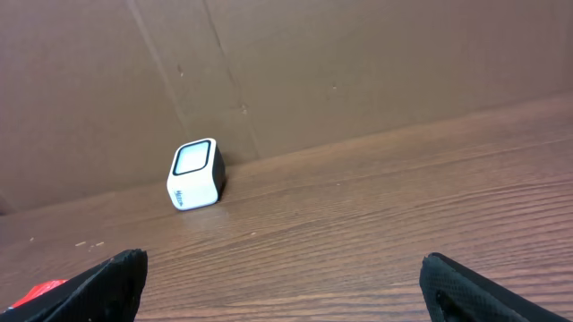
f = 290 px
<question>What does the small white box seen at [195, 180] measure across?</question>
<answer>4.4 in</answer>
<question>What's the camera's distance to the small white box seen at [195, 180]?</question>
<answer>20.5 in</answer>
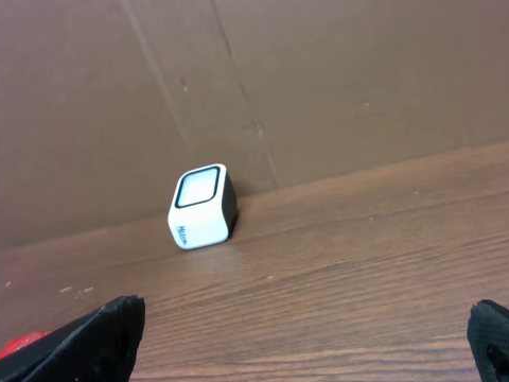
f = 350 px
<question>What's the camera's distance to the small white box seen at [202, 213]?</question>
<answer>20.5 in</answer>
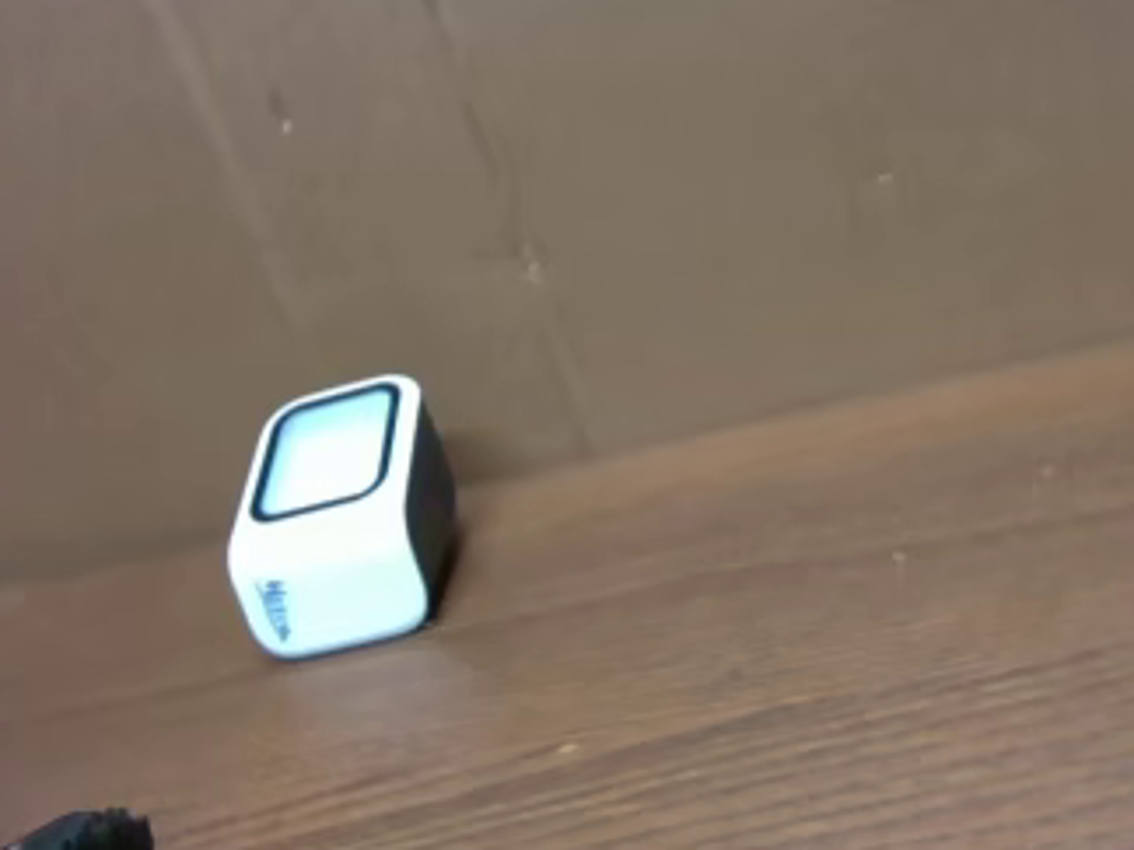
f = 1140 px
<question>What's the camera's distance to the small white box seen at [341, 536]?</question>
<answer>20.6 in</answer>
